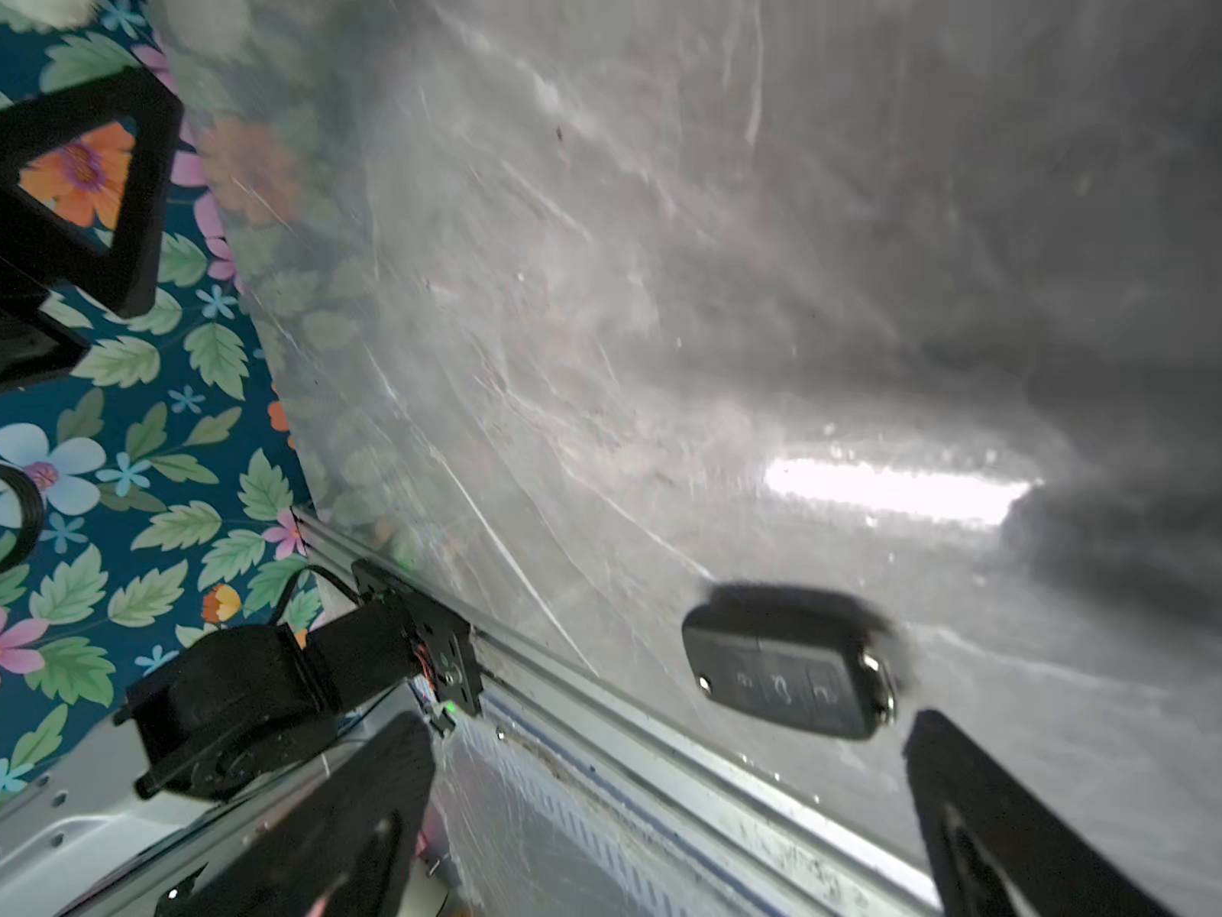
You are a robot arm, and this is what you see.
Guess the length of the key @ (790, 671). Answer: 6.8 centimetres
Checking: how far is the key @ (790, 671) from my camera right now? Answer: 14.9 centimetres
